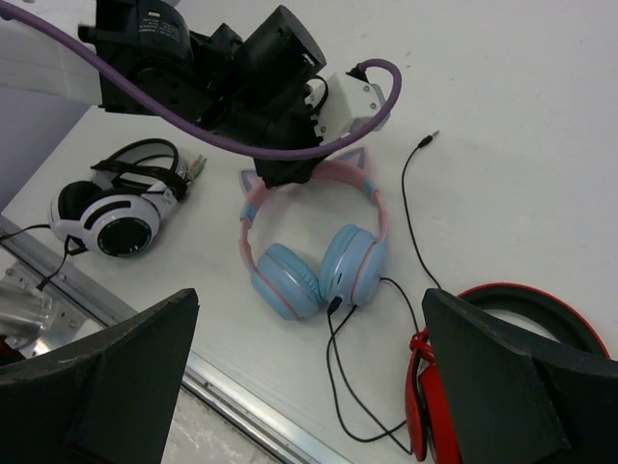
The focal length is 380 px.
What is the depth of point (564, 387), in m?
0.066
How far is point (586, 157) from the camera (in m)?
0.420
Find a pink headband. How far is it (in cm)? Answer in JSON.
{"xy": [349, 168], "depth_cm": 48.5}
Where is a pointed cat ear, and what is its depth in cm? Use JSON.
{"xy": [249, 179], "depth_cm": 51.4}
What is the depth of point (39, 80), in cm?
24.7
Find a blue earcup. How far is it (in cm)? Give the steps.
Location: (286, 282)
Opposite edges: (260, 257), (315, 312)
Apparent span = √((315 − 260)² + (312 − 257)²) = 78 px
True span ≈ 8.0 cm
Distance = focal length × true span / apparent span = 380 × 8.0 / 78 = 39.0 cm
